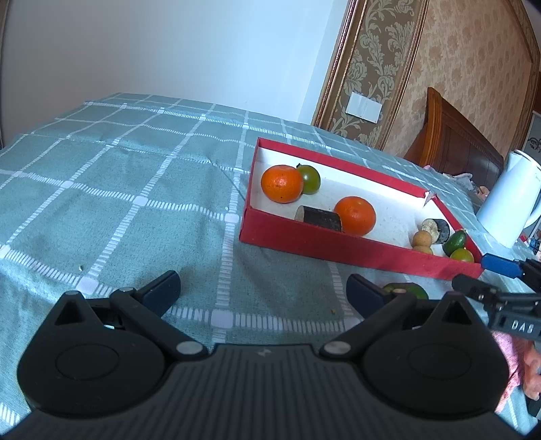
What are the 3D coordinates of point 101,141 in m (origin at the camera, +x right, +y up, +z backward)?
(-0.229, 0.102, -0.293)

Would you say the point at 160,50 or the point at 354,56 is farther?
the point at 354,56

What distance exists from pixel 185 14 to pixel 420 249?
0.890m

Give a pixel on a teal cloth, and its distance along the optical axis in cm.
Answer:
(118, 190), 22.0 cm

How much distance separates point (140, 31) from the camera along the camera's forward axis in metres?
0.589

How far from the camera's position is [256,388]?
0.046 m

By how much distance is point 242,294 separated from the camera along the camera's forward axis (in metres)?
0.163

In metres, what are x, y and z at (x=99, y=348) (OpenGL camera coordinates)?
(-0.044, -0.037, -0.050)

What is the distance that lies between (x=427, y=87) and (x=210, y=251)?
1.366 metres

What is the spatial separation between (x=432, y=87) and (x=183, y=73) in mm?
1209

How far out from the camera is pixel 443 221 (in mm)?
284

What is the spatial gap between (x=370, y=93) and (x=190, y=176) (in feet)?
2.944

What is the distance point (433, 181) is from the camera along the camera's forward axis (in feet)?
2.088

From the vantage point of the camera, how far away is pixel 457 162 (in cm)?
121.6

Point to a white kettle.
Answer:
[504,200]

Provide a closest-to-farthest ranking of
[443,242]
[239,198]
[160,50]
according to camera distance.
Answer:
[239,198], [443,242], [160,50]

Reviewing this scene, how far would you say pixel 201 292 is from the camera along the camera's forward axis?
6.13 inches

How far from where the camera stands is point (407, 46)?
2.514 ft

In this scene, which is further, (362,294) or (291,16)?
(291,16)
